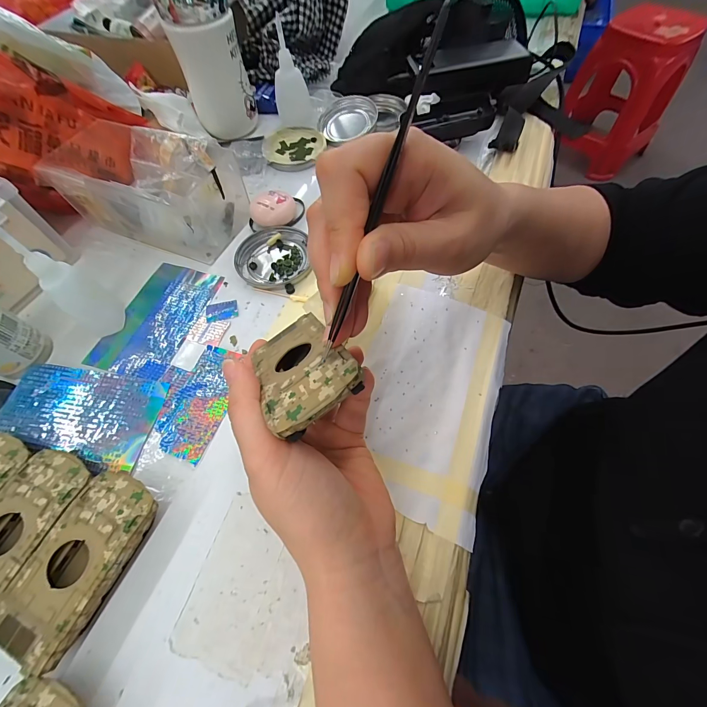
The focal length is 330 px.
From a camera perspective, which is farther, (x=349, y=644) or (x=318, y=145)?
(x=318, y=145)

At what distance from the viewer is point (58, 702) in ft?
0.557

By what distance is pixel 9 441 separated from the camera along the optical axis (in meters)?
0.237

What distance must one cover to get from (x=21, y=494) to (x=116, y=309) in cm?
16.3

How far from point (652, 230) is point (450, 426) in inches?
8.16

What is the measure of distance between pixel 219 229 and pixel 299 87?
23.4cm

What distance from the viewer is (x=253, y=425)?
0.495ft

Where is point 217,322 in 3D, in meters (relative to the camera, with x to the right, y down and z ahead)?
(-0.126, -0.029, 0.303)

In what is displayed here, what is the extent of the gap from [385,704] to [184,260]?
1.213ft

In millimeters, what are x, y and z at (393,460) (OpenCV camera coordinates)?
(29, 77, 235)

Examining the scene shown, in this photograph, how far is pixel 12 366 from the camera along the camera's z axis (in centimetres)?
27.1

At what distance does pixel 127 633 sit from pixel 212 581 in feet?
0.180

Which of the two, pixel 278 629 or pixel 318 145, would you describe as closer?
pixel 278 629

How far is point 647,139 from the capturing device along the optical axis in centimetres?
146.5

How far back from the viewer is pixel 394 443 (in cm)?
24.3

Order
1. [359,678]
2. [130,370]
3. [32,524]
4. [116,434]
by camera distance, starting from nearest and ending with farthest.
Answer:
[359,678] → [32,524] → [116,434] → [130,370]

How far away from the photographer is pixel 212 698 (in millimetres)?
183

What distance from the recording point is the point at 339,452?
0.636 ft

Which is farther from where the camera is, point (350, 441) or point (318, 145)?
point (318, 145)

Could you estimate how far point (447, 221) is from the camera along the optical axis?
0.148m

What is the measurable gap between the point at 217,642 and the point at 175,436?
0.136 metres

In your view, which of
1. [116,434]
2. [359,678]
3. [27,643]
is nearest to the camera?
[359,678]

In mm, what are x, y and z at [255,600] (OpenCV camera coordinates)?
(-61, 154, 203)
